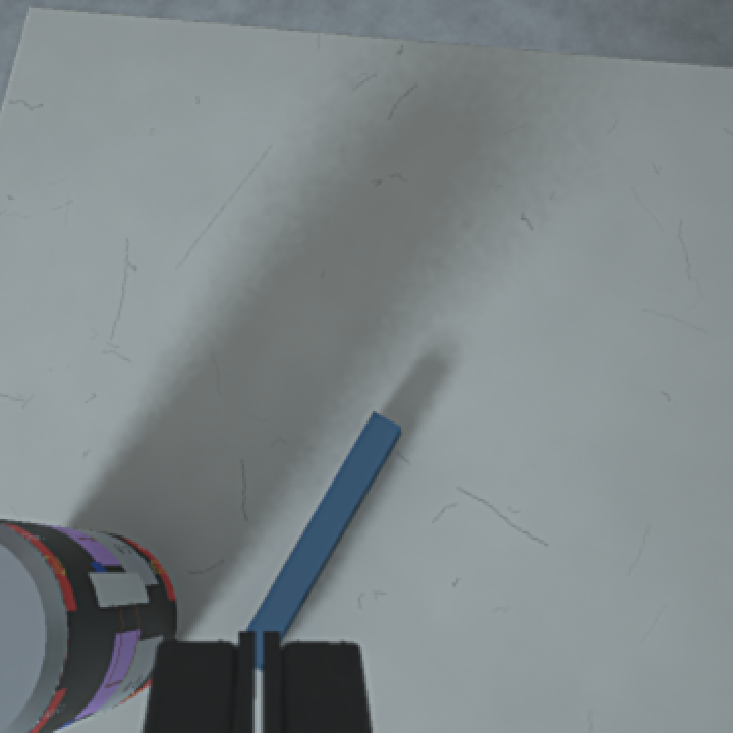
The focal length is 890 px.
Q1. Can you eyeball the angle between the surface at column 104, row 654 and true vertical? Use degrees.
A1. about 0 degrees

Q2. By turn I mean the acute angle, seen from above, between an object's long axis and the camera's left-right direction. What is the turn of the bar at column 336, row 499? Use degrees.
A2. about 60 degrees

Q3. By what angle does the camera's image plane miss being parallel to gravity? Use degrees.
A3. about 77 degrees

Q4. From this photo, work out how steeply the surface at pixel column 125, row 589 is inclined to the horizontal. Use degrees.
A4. about 90 degrees

